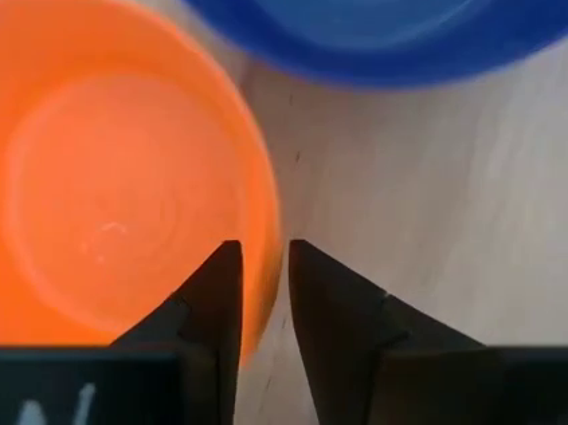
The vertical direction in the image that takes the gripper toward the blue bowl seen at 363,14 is up.
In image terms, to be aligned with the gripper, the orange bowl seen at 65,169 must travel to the right.
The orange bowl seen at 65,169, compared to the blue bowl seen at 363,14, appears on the left side in the image.
